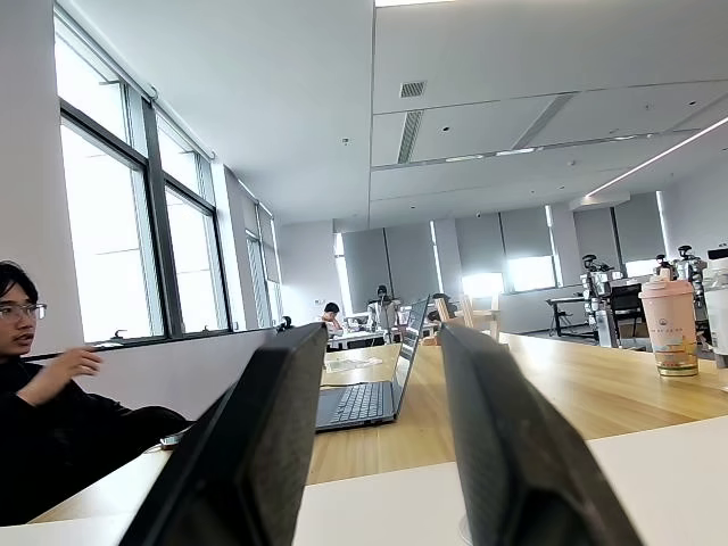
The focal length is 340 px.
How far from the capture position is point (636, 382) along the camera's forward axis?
0.617 m

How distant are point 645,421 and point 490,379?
0.525 metres

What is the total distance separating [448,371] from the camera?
0.289 ft

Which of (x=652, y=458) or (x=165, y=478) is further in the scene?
(x=652, y=458)

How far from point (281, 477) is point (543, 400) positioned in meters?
0.052

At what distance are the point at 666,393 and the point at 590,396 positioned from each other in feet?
0.350

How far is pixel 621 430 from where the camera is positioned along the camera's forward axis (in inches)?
17.10

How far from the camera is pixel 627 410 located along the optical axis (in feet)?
1.629

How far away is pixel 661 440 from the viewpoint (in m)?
0.377

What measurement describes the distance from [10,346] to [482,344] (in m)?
1.262

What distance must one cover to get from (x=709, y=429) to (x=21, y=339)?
4.604ft

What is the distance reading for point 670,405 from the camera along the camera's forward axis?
48.5 cm

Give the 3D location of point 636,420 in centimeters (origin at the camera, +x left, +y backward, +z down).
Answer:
(-34.9, -45.4, 16.3)

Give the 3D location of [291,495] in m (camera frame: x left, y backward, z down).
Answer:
(0.017, -0.074, 0.042)

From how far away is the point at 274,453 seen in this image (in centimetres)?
6.5

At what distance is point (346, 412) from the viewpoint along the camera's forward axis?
632 millimetres

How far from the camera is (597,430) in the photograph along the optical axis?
1.456ft

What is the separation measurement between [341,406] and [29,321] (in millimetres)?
896

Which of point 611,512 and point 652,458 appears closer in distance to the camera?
point 611,512

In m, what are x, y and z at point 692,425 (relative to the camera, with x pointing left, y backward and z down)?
(-0.375, -0.399, 0.151)
